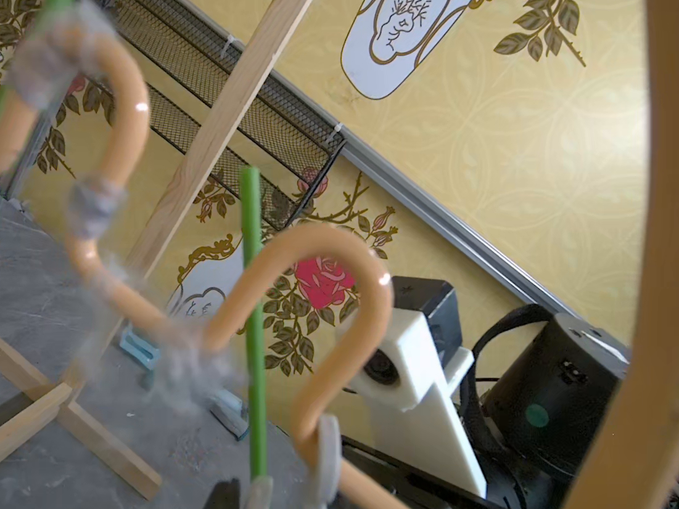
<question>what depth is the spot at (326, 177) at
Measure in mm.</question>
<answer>673 mm</answer>
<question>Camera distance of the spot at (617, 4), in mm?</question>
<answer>625 mm</answer>
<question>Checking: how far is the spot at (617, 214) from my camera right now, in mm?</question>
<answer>671 mm</answer>
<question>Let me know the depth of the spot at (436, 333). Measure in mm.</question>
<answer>167 mm</answer>
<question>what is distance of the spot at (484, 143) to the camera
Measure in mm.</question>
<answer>659 mm</answer>
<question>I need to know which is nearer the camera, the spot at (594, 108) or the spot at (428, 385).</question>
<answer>the spot at (428, 385)</answer>
